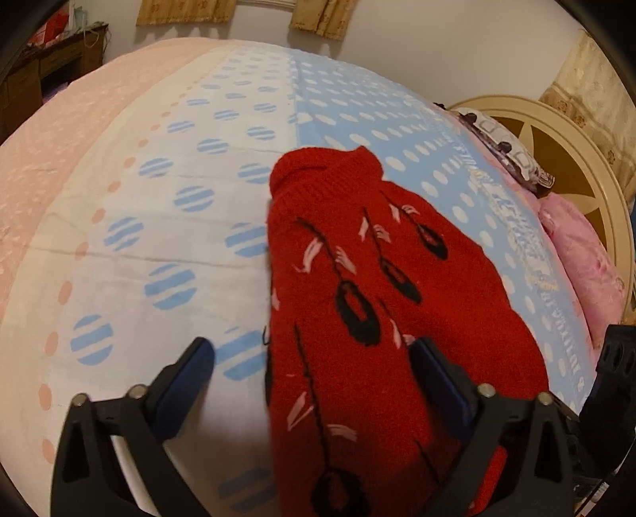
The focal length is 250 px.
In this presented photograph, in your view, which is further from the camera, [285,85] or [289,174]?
[285,85]

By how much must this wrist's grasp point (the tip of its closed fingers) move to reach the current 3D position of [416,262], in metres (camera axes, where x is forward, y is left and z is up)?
(0.004, -0.063, 0.040)

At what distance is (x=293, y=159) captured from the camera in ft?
0.45

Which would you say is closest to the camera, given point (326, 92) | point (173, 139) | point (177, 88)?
point (173, 139)

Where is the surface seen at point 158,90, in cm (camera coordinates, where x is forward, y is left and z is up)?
(23.0, 22.5, 26.7)

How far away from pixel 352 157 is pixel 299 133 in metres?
0.14

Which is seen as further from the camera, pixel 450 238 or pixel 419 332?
pixel 450 238

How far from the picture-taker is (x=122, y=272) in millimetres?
113

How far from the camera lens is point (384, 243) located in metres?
0.13

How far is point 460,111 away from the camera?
96.3 centimetres

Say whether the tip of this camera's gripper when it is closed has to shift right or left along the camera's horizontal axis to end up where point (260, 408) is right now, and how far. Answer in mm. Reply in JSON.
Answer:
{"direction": "left", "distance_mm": 25}

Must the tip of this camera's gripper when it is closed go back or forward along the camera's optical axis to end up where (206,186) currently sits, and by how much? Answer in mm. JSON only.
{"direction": "forward", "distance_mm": 37}

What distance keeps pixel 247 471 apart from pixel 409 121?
635 mm

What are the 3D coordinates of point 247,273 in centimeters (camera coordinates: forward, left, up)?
(14.2, 3.8, -0.2)

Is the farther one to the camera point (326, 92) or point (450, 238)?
point (326, 92)

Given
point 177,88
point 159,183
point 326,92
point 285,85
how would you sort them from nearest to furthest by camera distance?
point 159,183 < point 177,88 < point 285,85 < point 326,92

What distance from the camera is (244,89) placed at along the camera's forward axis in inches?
11.30

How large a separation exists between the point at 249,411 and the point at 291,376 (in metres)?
0.04

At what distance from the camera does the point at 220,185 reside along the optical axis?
0.17m

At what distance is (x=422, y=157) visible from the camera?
341 mm

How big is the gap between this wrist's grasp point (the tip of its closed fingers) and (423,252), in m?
0.09

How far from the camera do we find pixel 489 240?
0.28 m

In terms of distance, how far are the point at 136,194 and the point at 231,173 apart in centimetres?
8.1

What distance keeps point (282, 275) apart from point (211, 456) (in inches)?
3.80

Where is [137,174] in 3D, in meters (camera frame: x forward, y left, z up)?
(0.152, 0.144, 0.080)

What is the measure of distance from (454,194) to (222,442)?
1.291 ft

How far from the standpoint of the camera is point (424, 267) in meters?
0.14
